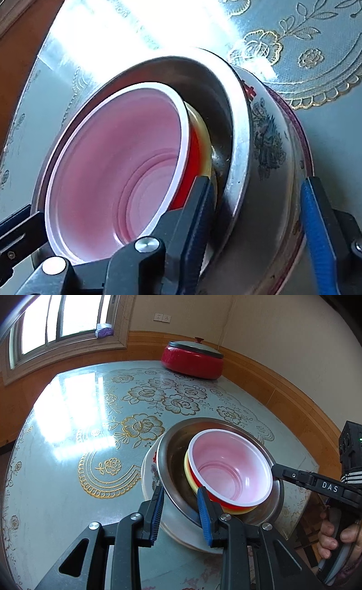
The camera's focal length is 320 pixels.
At what distance from the camera does the ceramic wall at (271, 148) appear, in centimeters? Number only. -> 13.8
Please report how much more distance separates the camera from pixel (11, 201) than from pixel (296, 170). Measure in centimeters. Number only. -> 29.9
How far away does pixel (120, 260) sit from the point where this was shot, in centimeters? Number only. -> 8.0
In this picture, how far from the camera is pixel (36, 30), in centimeters? Number only. -> 160.0
